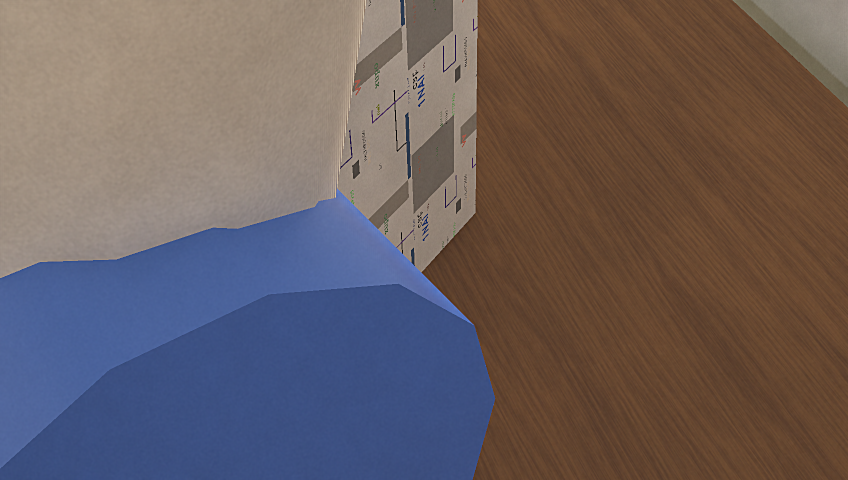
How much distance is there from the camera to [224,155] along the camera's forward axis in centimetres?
15.8

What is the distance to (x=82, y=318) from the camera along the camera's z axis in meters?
0.152

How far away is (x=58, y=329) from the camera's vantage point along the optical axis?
152 millimetres

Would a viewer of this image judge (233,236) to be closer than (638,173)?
Yes

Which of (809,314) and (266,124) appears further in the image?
(809,314)

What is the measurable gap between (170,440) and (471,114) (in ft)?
1.034

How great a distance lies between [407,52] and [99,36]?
0.857 feet

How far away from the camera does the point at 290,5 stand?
0.152m

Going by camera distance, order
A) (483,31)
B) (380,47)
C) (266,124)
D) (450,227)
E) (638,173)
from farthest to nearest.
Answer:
1. (483,31)
2. (638,173)
3. (450,227)
4. (380,47)
5. (266,124)

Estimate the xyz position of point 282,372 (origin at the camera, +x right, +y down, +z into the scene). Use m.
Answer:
(-0.021, 0.019, 0.166)

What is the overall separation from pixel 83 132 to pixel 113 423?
0.127 feet

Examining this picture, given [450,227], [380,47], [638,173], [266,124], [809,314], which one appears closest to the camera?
[266,124]

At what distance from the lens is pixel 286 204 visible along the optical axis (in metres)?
0.175

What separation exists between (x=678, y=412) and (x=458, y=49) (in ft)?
0.519

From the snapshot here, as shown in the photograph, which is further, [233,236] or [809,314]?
[809,314]

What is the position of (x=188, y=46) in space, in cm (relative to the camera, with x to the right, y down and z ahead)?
(-3.0, -2.5, 14.6)

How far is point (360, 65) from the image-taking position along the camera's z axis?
372 millimetres

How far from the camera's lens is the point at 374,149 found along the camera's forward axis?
1.315ft

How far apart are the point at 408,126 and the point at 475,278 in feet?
0.278

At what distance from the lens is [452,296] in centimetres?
46.5

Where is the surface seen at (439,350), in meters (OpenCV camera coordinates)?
(0.003, 0.018, 0.186)

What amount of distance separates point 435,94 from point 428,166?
31mm

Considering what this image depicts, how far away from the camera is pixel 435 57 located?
0.415m
